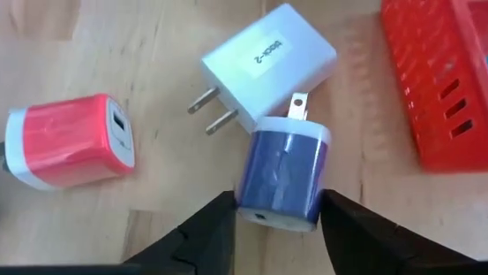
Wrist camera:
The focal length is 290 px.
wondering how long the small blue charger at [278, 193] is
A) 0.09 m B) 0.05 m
B)
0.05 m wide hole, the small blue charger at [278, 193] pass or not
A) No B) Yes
B)
